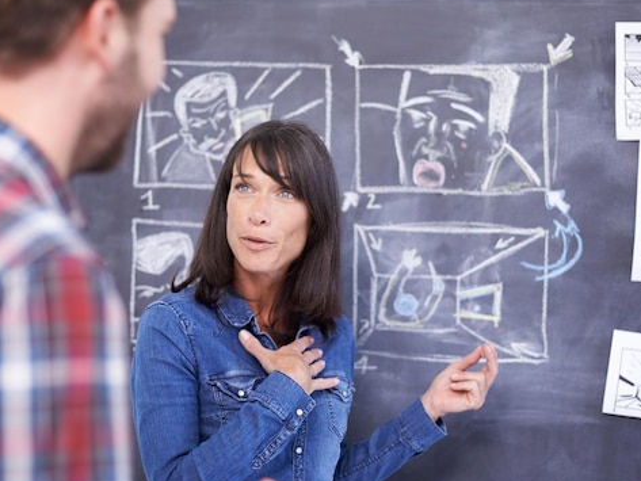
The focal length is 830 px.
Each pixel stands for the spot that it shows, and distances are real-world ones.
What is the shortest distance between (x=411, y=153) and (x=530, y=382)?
0.62 metres

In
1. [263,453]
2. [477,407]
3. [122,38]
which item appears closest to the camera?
[122,38]

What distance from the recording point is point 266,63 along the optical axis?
2085 millimetres

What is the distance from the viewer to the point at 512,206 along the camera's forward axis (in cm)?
203

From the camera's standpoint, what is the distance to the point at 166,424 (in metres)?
1.47

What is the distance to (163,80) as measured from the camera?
6.94 ft

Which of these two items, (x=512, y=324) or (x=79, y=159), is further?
(x=512, y=324)

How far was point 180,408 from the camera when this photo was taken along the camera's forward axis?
150cm

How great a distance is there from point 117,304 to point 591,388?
1.60m

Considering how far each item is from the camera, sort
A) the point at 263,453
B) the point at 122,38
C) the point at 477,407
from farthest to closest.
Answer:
the point at 477,407 > the point at 263,453 > the point at 122,38

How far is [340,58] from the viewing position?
2.07 metres

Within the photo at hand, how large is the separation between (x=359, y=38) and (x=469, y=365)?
837 mm

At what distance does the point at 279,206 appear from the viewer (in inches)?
65.5

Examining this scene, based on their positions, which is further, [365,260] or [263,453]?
[365,260]

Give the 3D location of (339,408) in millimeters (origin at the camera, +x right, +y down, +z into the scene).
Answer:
(39, 346, 1720)

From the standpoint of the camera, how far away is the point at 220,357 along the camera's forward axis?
1589 millimetres

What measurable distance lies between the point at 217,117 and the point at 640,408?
1.23 m

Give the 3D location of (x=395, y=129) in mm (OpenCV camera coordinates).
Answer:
(182, -272, 2055)

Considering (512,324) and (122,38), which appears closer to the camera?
(122,38)

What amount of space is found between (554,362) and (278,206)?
814 mm

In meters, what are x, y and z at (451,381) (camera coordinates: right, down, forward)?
(0.29, 0.31, 1.83)

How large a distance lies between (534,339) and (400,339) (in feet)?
1.04

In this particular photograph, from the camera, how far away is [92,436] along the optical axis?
2.05 ft
